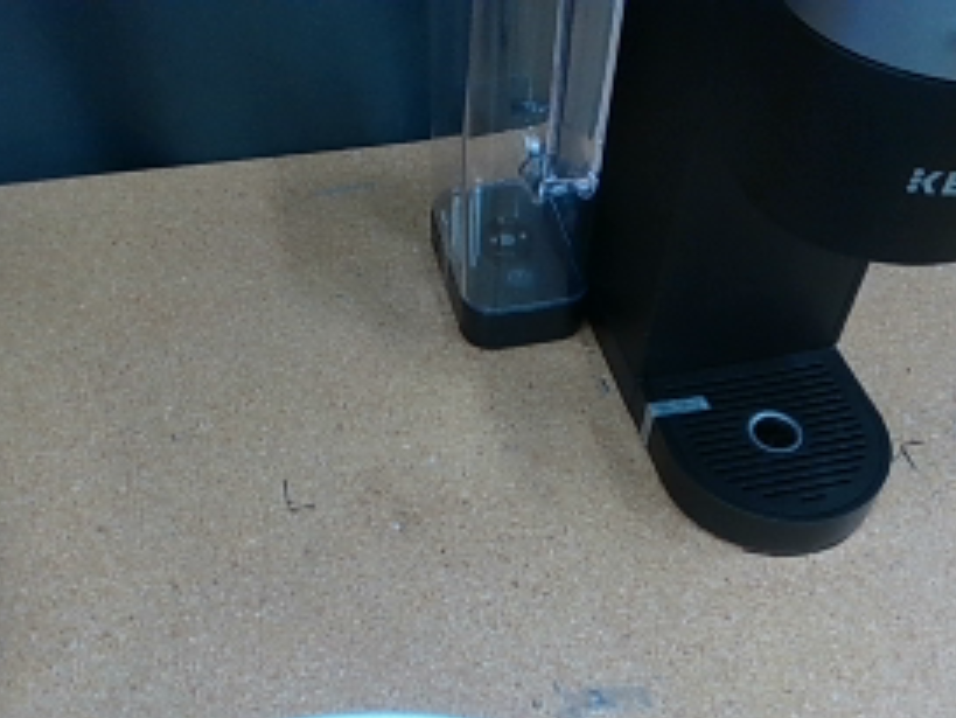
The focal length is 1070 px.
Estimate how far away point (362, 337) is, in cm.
64.8
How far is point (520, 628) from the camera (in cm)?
52.2
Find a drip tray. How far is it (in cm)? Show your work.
Position in the image: (768, 450)
Endpoints: (664, 477), (888, 438)
Size in pixels = sqrt((888 - 664)^2 + (477 - 438)^2) = 227 px
Actual size ≈ 12.0 cm
Distance = focal length * actual size / size in pixels = 1070 * 12.0 / 227 = 56.6 cm
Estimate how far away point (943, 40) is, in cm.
33.9
